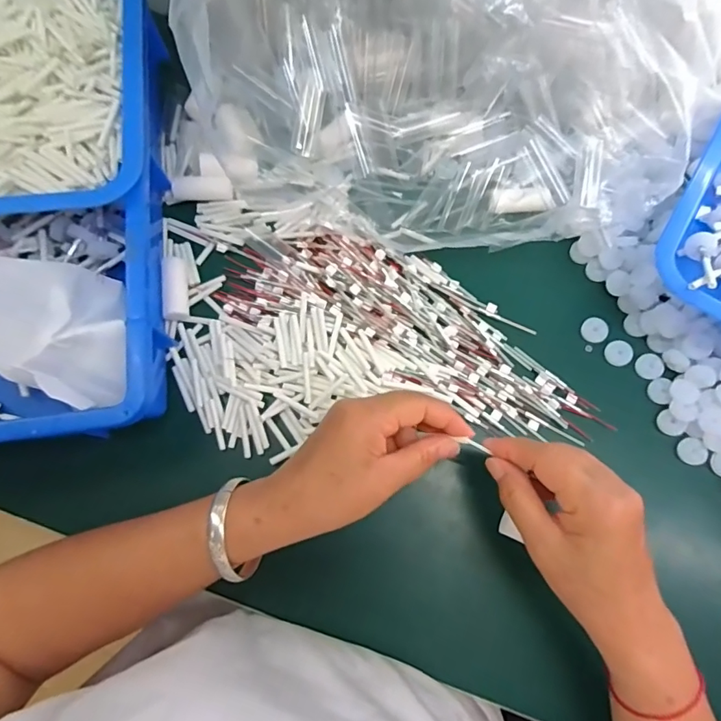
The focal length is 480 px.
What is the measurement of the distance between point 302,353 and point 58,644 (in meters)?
0.233

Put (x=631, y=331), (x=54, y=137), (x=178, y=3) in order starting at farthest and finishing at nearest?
(x=631, y=331) → (x=54, y=137) → (x=178, y=3)

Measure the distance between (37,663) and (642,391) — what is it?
0.451 meters

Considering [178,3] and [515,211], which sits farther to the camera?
[515,211]

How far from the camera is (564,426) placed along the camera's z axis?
37.5cm

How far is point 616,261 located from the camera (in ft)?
1.306

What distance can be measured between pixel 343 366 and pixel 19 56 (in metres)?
0.334

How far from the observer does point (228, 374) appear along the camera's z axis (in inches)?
14.99

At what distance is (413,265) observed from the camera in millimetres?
407

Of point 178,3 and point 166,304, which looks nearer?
point 178,3

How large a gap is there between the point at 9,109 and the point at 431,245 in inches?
12.95

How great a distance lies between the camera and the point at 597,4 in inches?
14.99

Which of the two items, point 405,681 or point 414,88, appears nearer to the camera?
point 405,681

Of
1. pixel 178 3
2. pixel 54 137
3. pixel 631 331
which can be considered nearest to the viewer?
pixel 178 3

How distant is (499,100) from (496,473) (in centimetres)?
31.0

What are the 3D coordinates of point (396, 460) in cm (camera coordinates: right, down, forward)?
(2.3, 6.0, 29.2)

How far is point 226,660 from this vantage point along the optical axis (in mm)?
280

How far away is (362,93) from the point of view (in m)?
0.414

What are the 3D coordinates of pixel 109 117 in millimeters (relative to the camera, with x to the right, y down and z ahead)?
(-189, -186, 369)

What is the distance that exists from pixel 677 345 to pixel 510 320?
0.441 feet

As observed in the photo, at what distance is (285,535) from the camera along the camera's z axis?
27.8cm

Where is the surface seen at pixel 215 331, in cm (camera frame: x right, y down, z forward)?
(-11.8, -2.4, 39.9)

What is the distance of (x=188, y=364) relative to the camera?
395 mm
